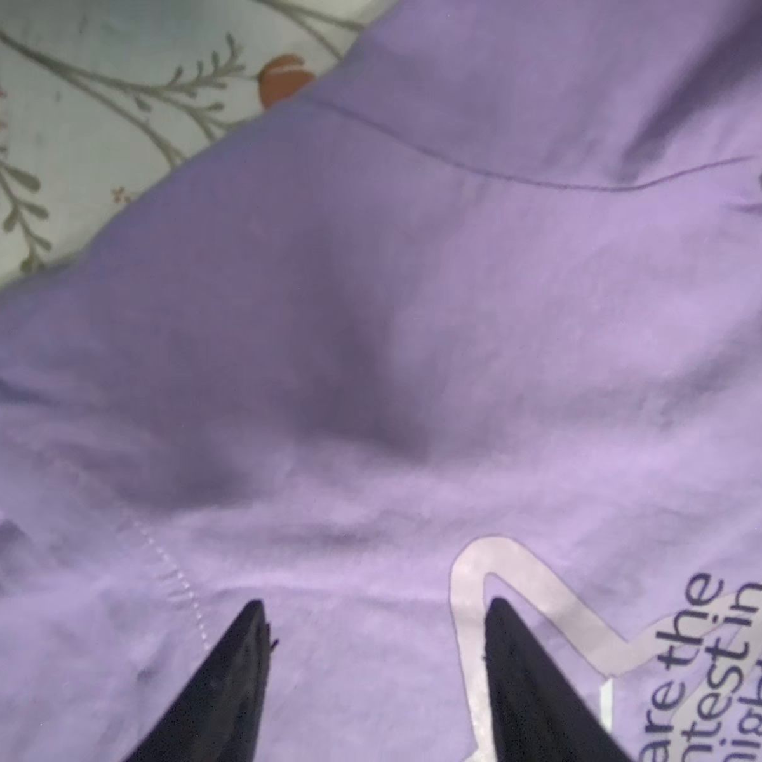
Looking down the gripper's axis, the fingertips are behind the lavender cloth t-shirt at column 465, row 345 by 5.4 cm.
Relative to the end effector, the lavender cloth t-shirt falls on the right.
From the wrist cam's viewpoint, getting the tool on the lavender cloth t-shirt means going up.
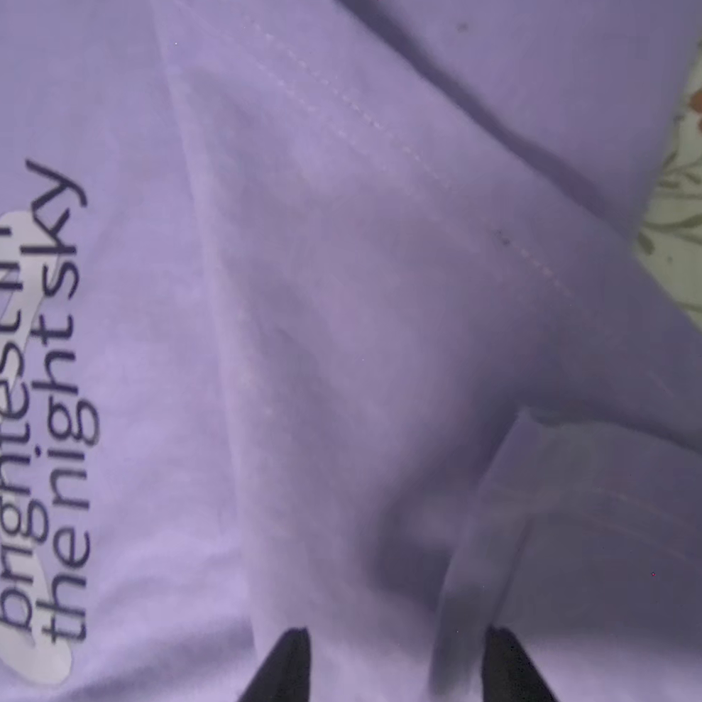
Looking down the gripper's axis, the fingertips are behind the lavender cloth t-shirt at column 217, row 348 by 4.9 cm.
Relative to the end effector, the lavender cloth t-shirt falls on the left.
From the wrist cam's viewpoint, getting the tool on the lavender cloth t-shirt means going up.
